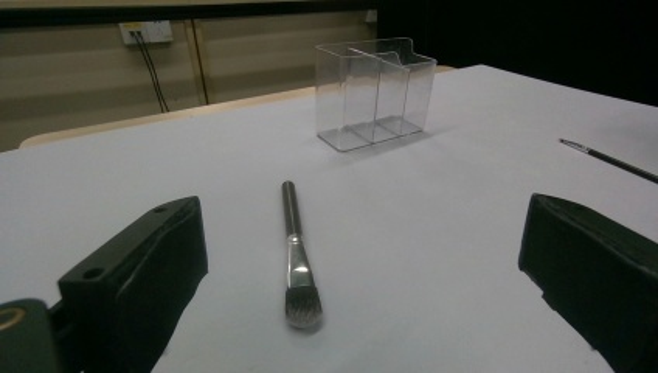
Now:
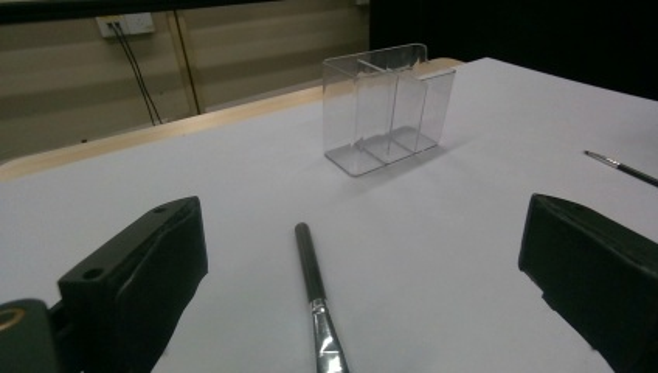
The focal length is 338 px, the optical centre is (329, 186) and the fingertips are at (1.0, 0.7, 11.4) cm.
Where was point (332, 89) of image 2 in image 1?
[324, 72]
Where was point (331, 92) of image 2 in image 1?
[323, 75]
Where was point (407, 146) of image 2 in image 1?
[393, 130]
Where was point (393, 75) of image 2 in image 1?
[379, 61]
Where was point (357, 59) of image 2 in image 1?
[348, 47]
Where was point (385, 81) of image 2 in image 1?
[372, 67]
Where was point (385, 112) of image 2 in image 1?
[372, 97]
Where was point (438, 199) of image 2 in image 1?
[416, 172]
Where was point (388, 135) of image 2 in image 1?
[376, 121]
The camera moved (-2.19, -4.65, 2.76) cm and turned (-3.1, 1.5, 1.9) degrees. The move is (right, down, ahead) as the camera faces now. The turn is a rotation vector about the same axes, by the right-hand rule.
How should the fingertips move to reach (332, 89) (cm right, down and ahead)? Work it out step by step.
In image 1: (324, 72)
Lens distortion: small
With the camera's turn undone = (324, 72) rotated by (3.1, -1.5, -1.9) degrees = (311, 52)
Parallax in y = 52 − 89 = -37 px
Pixels from centre = 52 − 186 = -134 px
Depth = (focal length × move down − pixels from centre × move ahead) / parallax = (338 × (-4.65) − (-134) × 2.76) / (-37) = (-1571.7 − (-369.84)) / (-37) = -1201.86 / (-37) = 32.5 cm
Right of the camera = (x − centre x) × depth / focal length = (332 − 329) × 32.5 / 338 = 0.3 cm
Down from the camera = (y − centre y) × depth / focal length = (89 − 186) × 32.5 / 338 = -9.3 cm
From the fingertips = (right, down, depth) − fingertips = (0.3, -9.3, 32.5) − (1.0, 0.7, 11.4) = (-0.7, -10.0, 21.1) cm
Between the fingers? no
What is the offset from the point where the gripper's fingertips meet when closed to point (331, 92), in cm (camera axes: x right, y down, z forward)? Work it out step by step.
In image 1: (323, 75)
Lens distortion: small
With the camera's turn undone = (323, 75) rotated by (3.1, -1.5, -1.9) degrees = (310, 55)
Parallax in y = 55 − 92 = -37 px
Pixels from centre = 55 − 186 = -131 px
Depth = (focal length × move down − pixels from centre × move ahead) / parallax = (338 × (-4.65) − (-131) × 2.76) / (-37) = (-1571.7 − (-361.56)) / (-37) = -1210.14 / (-37) = 32.7 cm
Right of the camera = (x − centre x) × depth / focal length = (331 − 329) × 32.7 / 338 = 0.2 cm
Down from the camera = (y − centre y) × depth / focal length = (92 − 186) × 32.7 / 338 = -9.1 cm
From the fingertips = (right, down, depth) − fingertips = (0.2, -9.1, 32.7) − (1.0, 0.7, 11.4) = (-0.8, -9.8, 21.3) cm
Between the fingers? no
